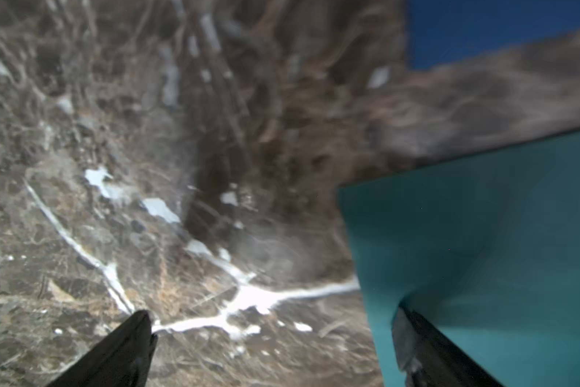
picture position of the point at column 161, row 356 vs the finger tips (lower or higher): lower
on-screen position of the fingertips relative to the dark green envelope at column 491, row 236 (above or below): below
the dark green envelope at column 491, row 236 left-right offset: 6.7 centimetres right
